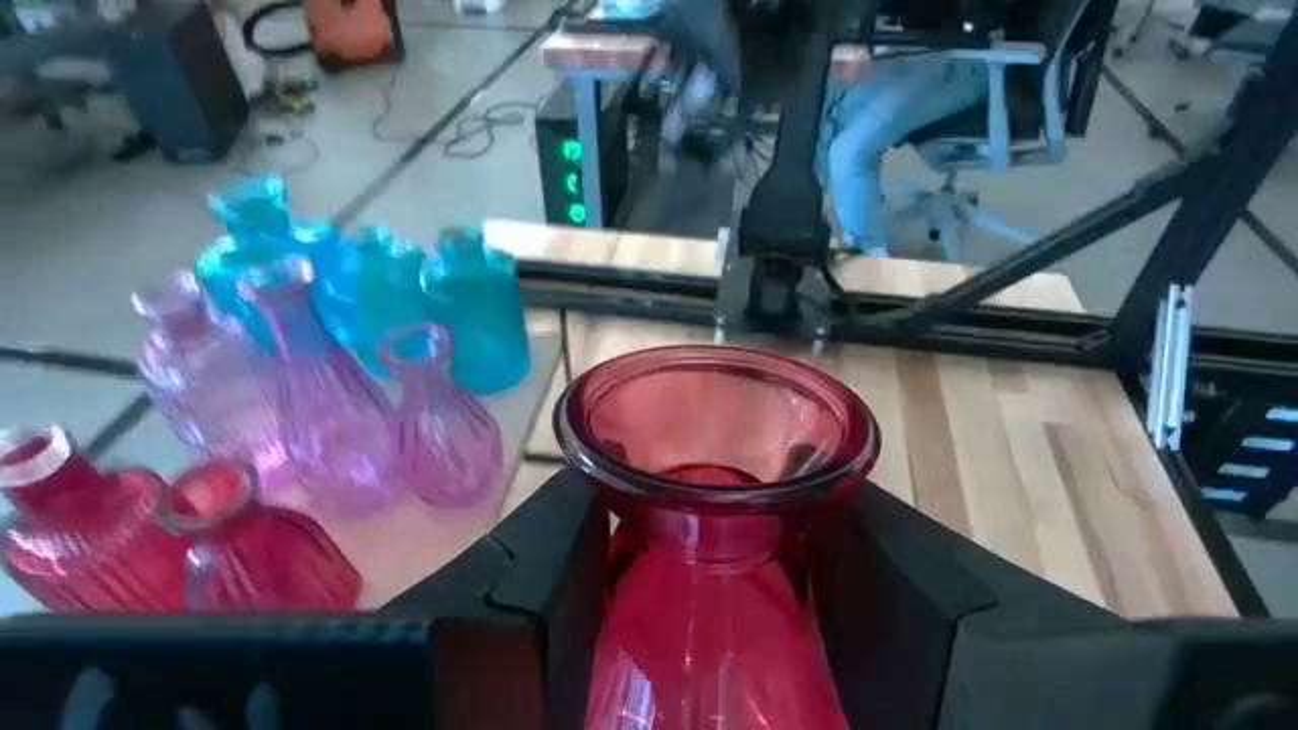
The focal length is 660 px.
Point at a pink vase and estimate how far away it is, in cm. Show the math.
Pixel: (331, 404)
Edges: (278, 261), (368, 513)
Span in pixels = √((368 - 278)² + (513 - 261)²) = 268 px
Real span ≈ 14.7 cm
Distance from the camera = focal length · real span / span in pixels = 660 · 14.7 / 268 = 36.2 cm
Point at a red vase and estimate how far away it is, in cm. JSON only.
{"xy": [718, 436], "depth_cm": 11.1}
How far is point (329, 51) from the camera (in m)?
3.747
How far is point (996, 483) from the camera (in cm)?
57.9
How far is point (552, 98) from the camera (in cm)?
220.2
